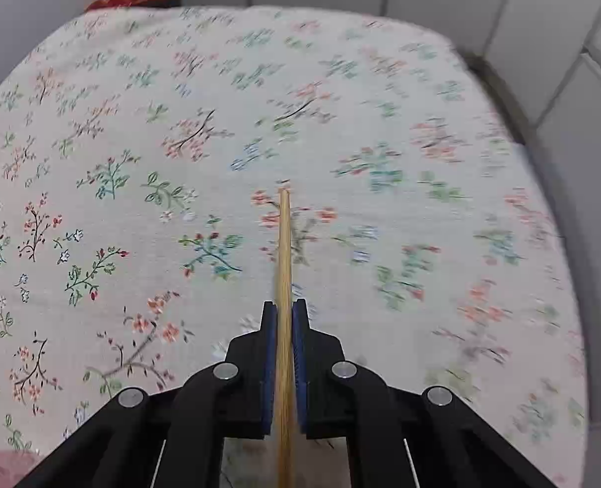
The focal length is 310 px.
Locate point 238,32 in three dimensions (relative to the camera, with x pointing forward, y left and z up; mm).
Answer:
(286, 68, 244)

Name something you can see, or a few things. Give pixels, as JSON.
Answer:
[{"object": "chopstick", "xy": [285, 267]}]

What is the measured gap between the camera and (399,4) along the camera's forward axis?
670mm

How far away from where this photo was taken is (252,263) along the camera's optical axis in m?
0.176

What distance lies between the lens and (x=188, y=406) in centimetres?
6.2

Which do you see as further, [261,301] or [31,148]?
[31,148]

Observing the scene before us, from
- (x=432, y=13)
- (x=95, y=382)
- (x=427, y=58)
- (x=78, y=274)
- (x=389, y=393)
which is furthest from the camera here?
(x=432, y=13)

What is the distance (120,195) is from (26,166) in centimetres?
13.6

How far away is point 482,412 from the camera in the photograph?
0.138 m

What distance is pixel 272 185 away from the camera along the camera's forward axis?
20.0 centimetres

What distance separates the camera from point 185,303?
0.163 m

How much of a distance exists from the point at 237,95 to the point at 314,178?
0.110 m

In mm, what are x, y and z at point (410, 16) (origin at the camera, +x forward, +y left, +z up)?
(705, -351, 698)

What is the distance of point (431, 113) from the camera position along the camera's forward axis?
0.798 ft

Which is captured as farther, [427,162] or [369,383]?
[427,162]

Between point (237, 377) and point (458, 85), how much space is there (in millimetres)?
344

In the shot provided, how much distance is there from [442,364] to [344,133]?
0.176 m

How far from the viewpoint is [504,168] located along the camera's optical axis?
0.730ft
